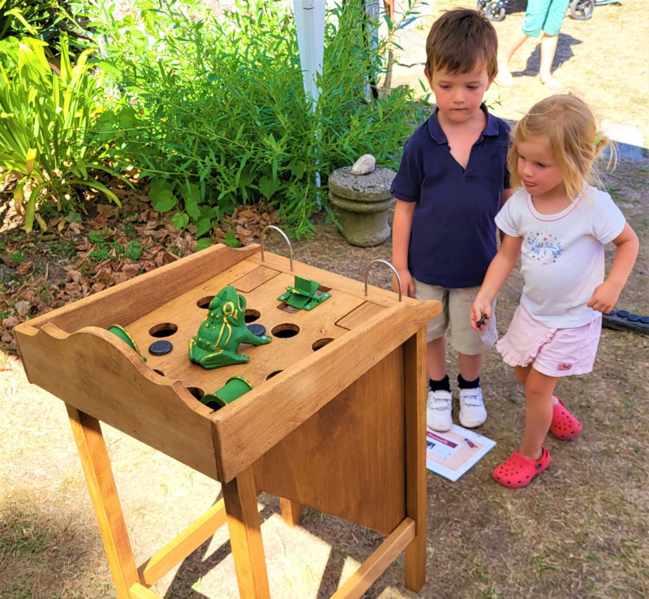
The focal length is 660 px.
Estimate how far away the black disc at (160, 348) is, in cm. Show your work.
Endpoints: (148, 349), (172, 346)
Physical span: about 5.5 cm
Span in pixels = sqrt((172 - 148)^2 + (349 - 346)^2) = 24 px
Distance = focal length * physical span / span in pixels = 660 * 5.5 / 24 = 151.2 cm
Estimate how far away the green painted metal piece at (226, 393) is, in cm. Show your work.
Endpoints: (205, 405), (247, 380)
Physical span: about 9.5 cm
Span in pixels = sqrt((247 - 205)^2 + (405 - 380)^2) = 49 px
Distance = focal length * physical span / span in pixels = 660 * 9.5 / 49 = 128.0 cm
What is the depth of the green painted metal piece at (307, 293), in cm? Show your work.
Endpoints: (295, 276), (325, 300)
Physical span: about 9.7 cm
Span in pixels = sqrt((325 - 295)^2 + (300 - 276)^2) = 38 px
Distance = focal length * physical span / span in pixels = 660 * 9.7 / 38 = 168.5 cm
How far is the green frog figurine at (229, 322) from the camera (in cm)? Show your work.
Endpoints: (188, 356), (246, 306)
Physical span: about 16.6 cm
Span in pixels = sqrt((246 - 188)^2 + (356 - 306)^2) = 77 px
Distance = focal length * physical span / span in pixels = 660 * 16.6 / 77 = 142.3 cm
